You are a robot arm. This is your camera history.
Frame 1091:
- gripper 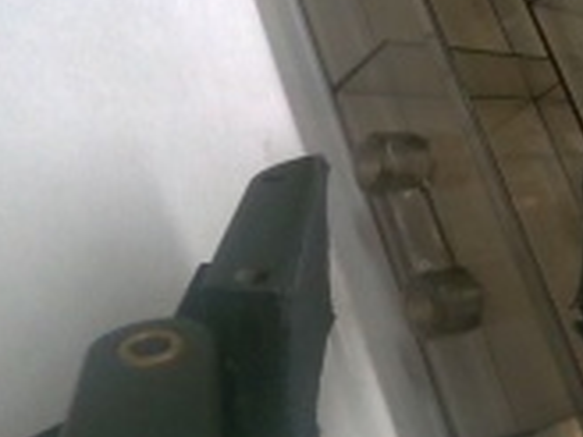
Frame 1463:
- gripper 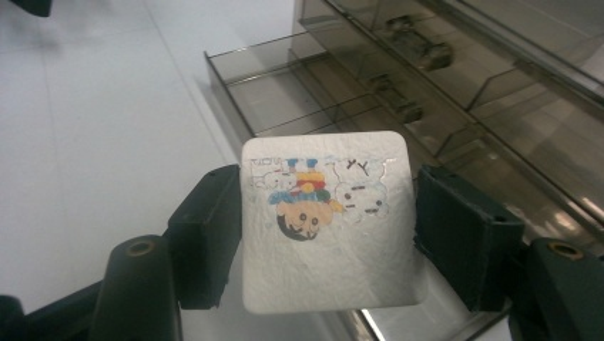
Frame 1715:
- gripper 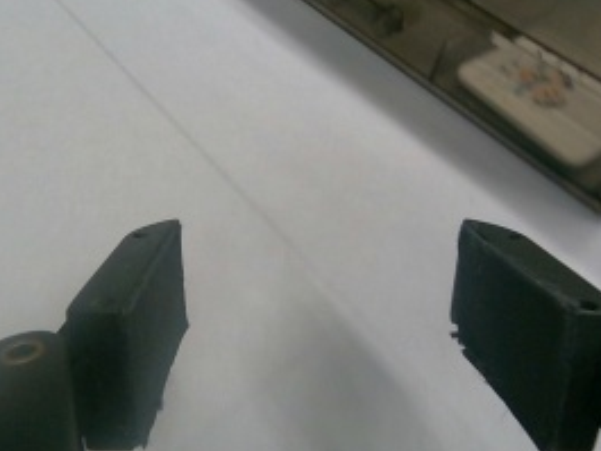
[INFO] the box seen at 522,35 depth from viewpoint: 6.3 in
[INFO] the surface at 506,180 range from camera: 6.8 in
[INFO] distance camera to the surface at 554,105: 6.4 in
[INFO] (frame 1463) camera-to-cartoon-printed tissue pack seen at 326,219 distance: 3.4 in
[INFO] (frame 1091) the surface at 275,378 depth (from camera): 2.8 in
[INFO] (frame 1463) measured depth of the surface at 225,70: 10.0 in
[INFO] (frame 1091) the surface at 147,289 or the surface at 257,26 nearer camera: the surface at 147,289
